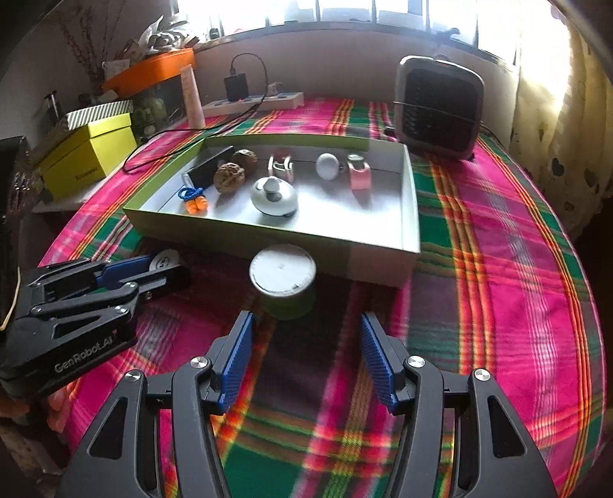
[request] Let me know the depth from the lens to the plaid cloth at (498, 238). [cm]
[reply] Around 16 centimeters
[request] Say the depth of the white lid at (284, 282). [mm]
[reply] Around 116 millimeters
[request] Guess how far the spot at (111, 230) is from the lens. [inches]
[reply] Around 8 inches
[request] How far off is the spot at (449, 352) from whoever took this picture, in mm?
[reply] Around 112 millimeters
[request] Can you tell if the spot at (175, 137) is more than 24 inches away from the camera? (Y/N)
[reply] N
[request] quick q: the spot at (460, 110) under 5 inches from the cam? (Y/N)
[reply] N
